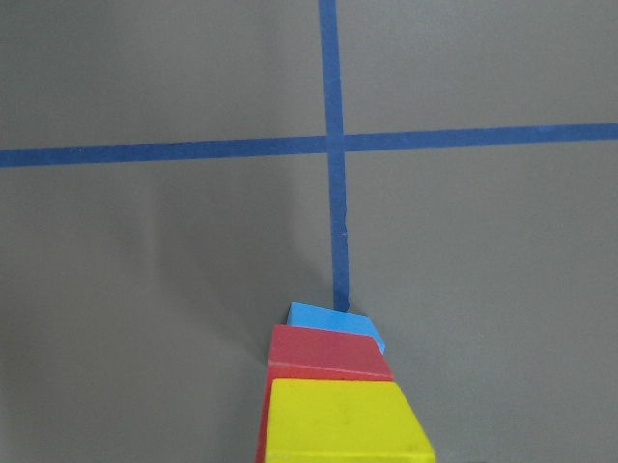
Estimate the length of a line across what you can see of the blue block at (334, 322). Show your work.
Real span ≈ 5.3 cm
Endpoints: (290, 309), (381, 337)
Span in pixels = √((381 − 290)² + (337 − 309)²) = 95 px
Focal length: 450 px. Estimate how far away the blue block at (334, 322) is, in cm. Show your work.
Distance from the camera = focal length × real span / span in pixels = 450 × 5.3 / 95 = 25.1 cm
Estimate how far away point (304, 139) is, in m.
0.262
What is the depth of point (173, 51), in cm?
25.4
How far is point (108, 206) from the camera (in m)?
0.262
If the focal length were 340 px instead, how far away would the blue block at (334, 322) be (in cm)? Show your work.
Distance from the camera = focal length × real span / span in pixels = 340 × 5.3 / 95 = 19.0 cm
